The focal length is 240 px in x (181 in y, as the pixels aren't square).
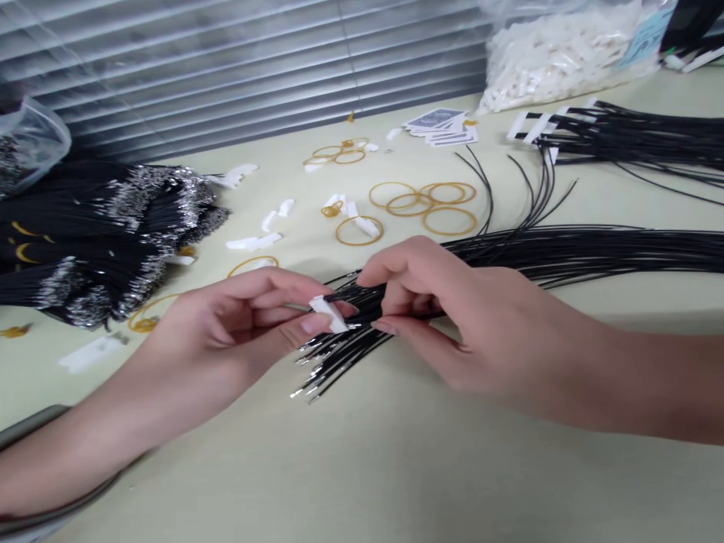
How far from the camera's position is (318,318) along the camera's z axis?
0.131 m

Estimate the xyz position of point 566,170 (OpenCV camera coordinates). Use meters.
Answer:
(0.184, -0.121, 0.207)

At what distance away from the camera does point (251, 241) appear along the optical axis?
0.737 feet

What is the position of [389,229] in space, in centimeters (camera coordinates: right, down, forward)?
(2.4, -4.9, 20.8)

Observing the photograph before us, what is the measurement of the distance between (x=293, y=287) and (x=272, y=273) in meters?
0.015

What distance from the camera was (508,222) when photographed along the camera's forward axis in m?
0.184

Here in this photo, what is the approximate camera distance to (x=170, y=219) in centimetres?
24.1

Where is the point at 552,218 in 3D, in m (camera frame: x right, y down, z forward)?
(0.147, -0.054, 0.177)

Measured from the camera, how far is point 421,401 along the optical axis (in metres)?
0.120

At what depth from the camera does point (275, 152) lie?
14.48 inches

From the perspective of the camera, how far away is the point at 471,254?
0.162 metres

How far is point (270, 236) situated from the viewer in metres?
0.226

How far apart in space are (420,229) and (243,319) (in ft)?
0.509

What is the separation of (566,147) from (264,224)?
12.00 inches

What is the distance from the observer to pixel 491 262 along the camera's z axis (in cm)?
15.3

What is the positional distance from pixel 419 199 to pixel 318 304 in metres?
0.169
